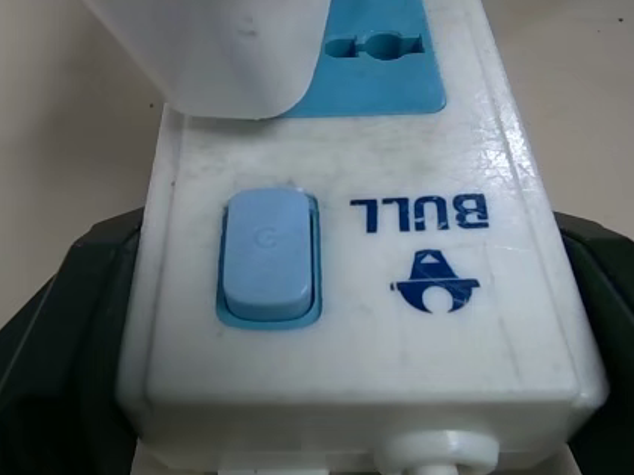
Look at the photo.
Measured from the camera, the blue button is 73 millimeters away.
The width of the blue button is 11 millimeters.
